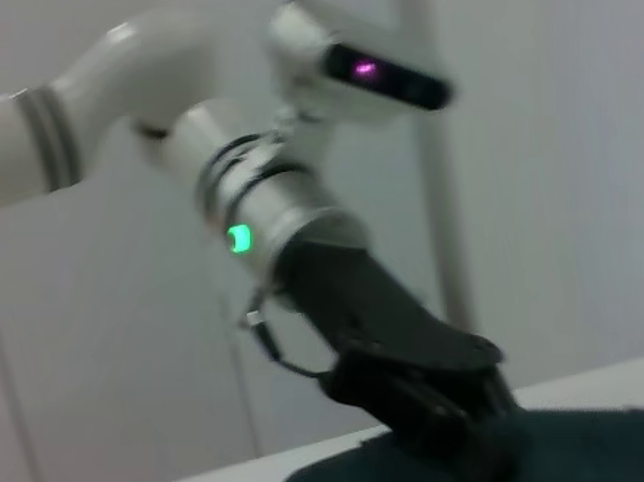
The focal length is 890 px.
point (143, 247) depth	1.203 m
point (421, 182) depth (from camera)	1.205 m
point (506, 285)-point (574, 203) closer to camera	point (574, 203)
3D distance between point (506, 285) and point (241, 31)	0.455 m
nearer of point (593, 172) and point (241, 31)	point (593, 172)
